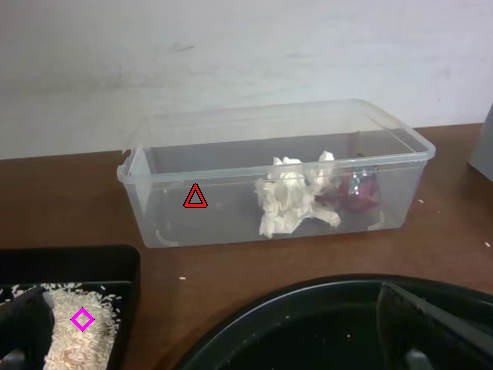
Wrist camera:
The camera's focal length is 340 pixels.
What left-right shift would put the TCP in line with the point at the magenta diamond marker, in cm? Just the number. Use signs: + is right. -11.3
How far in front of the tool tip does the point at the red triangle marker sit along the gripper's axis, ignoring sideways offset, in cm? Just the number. 21.5
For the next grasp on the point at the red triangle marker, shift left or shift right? left
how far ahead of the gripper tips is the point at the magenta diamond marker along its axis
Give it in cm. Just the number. 13.3
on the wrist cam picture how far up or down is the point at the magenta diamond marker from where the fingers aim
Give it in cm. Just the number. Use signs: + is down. 15.4
